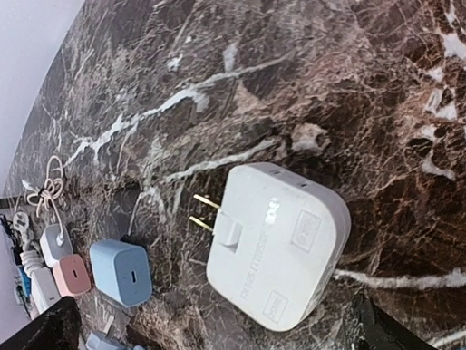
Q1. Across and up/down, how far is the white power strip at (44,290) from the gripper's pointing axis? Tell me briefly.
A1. It's 24.2 cm left and 24.6 cm down.

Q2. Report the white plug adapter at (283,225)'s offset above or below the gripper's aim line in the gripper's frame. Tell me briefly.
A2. Offset is 1.6 cm up.

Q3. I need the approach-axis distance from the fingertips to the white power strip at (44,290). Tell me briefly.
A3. The white power strip at (44,290): 19.8 cm.

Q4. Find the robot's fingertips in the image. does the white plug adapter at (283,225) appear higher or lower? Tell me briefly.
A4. In the image, the white plug adapter at (283,225) appears higher than the robot's fingertips.

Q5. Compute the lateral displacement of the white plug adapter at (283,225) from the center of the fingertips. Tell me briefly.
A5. It's 2.7 cm right.

